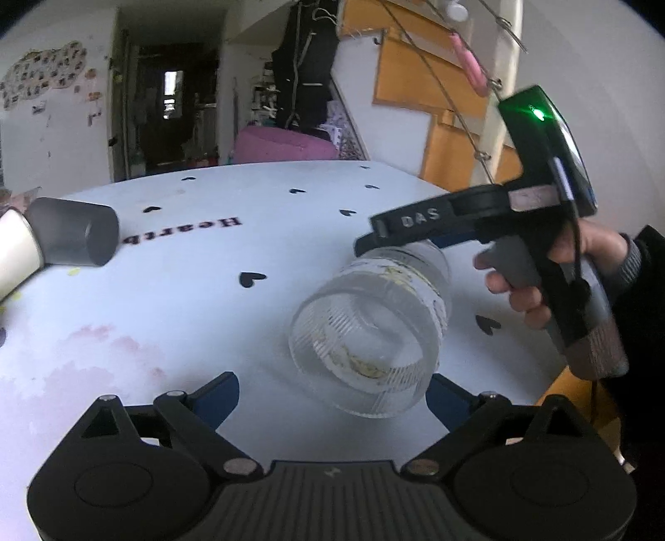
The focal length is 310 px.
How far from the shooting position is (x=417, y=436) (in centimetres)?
15.4

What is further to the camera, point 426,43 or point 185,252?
point 426,43

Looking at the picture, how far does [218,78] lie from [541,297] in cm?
305.2

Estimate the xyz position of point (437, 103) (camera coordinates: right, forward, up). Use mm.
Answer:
(346, 818, 654)

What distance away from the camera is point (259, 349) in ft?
0.636

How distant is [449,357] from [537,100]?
0.179 meters

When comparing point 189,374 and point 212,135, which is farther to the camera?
point 212,135

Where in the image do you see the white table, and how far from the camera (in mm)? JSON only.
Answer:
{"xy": [208, 312], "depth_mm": 215}

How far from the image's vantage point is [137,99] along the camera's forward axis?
282.0 centimetres

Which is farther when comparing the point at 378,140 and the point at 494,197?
the point at 378,140

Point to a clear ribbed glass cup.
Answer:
(374,323)

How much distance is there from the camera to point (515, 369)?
0.665 ft

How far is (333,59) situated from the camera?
2.744 ft

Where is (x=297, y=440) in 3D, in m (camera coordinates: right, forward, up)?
(-0.017, 0.145, -0.069)

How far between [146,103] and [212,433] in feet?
15.135

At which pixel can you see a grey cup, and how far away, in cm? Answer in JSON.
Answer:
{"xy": [79, 236], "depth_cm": 20.9}

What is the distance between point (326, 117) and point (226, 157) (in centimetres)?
189.7

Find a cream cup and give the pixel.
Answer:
(17, 253)

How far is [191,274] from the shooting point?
0.253 meters

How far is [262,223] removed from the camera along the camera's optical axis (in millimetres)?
360

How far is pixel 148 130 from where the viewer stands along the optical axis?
314.8 cm
